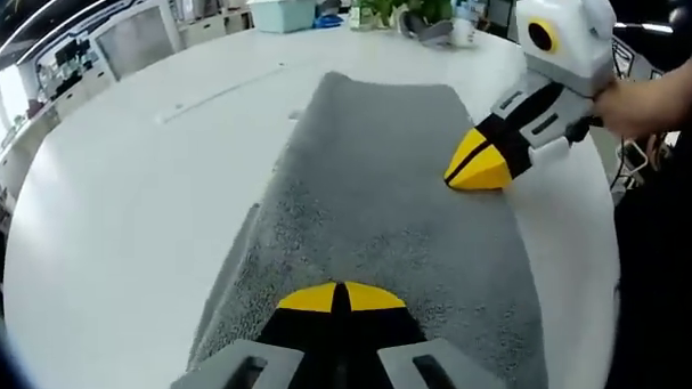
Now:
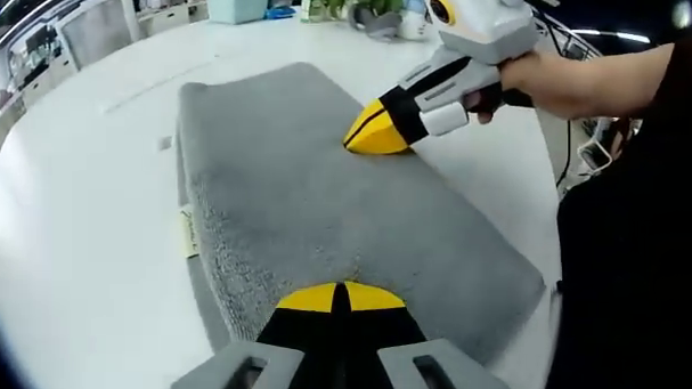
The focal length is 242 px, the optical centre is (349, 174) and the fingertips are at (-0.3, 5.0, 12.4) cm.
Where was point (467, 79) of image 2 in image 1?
[568, 111]
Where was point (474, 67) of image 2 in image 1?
[571, 98]
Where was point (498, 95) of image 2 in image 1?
[587, 122]
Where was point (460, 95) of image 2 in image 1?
[564, 129]
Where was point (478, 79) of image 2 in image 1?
[577, 111]
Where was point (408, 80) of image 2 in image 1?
[503, 107]
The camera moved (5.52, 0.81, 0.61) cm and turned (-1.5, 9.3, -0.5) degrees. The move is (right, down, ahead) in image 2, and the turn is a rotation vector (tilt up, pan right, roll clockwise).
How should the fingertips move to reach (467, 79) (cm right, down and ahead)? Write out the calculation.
Match in image 1: (568, 111)
Lens distortion: too large to triangulate
Depth ≈ 14.6 cm
Right of the camera ≈ 8.4 cm
Down from the camera ≈ -6.7 cm
From the fingertips = (right, down, depth) - fingertips = (8.4, -6.7, 14.6) - (-0.3, 5.0, 12.4) = (8.7, -11.7, 2.2) cm
Is that point where the fingertips would close? no
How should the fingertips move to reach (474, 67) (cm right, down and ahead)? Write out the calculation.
Match in image 1: (571, 98)
Lens distortion: too large to triangulate
Depth ≈ 14.5 cm
Right of the camera ≈ 9.1 cm
Down from the camera ≈ -7.7 cm
From the fingertips = (right, down, depth) - fingertips = (9.1, -7.7, 14.5) - (-0.3, 5.0, 12.4) = (9.4, -12.7, 2.1) cm
Is that point where the fingertips would close? no
